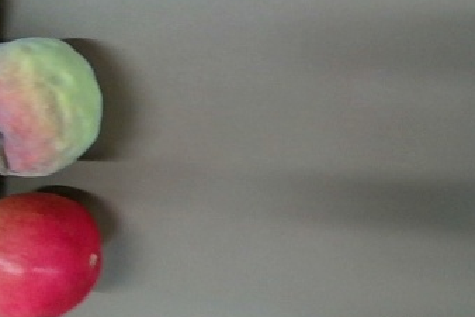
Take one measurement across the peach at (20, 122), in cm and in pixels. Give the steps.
Actual span ≈ 6.9 cm
Edge pixels: (20, 40), (20, 175)
Apparent span = 175 - 40 = 135 px
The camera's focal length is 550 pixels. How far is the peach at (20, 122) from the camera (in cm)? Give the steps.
Distance = focal length · actual span / apparent span = 550 · 6.9 / 135 = 28.1 cm
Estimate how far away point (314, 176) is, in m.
0.32
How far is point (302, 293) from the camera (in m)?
0.35
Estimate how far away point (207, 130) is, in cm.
31.9
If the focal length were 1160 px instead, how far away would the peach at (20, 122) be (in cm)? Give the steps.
Distance = focal length · actual span / apparent span = 1160 · 6.9 / 135 = 59.3 cm
